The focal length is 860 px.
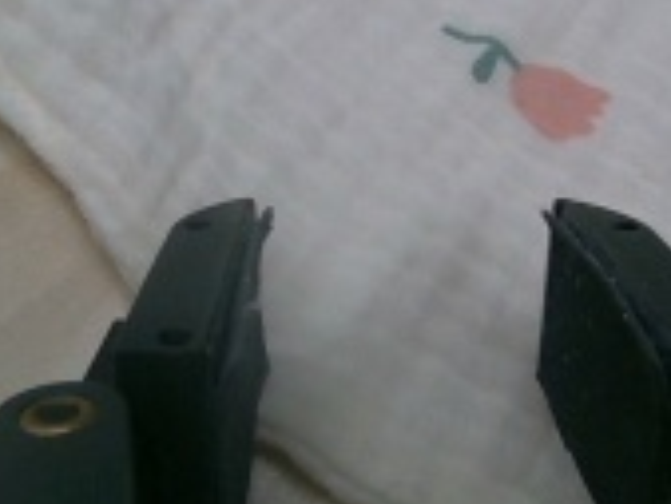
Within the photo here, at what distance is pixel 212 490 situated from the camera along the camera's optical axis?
7.2 cm

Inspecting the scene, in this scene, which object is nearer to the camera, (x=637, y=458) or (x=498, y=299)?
(x=637, y=458)

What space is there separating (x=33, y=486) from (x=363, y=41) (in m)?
0.096

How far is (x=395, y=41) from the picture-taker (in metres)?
0.138

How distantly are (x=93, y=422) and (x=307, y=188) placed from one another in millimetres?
64

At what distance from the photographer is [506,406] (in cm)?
11.3

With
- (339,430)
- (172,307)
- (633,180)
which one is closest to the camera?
(172,307)

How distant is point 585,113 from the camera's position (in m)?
0.136

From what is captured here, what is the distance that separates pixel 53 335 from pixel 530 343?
63 mm

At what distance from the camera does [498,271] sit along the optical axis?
0.122 meters

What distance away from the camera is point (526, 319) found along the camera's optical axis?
119 mm

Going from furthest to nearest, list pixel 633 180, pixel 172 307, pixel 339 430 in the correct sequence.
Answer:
pixel 633 180 → pixel 339 430 → pixel 172 307

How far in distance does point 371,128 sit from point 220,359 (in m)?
0.065

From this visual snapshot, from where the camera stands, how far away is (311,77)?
0.436 feet

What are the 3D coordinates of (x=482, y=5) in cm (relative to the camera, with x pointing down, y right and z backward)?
(-4.2, 2.5, -14.4)

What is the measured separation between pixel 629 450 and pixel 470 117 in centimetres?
6.8

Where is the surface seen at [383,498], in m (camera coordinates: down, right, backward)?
(0.030, 0.006, -0.106)

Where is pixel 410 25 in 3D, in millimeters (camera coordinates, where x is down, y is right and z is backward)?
(-37, 12, -140)

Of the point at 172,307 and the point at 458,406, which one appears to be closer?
the point at 172,307

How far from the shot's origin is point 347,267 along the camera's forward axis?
0.391 ft

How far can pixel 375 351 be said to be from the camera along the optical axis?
114mm

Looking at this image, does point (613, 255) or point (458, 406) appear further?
point (458, 406)

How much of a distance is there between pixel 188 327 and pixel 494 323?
57mm
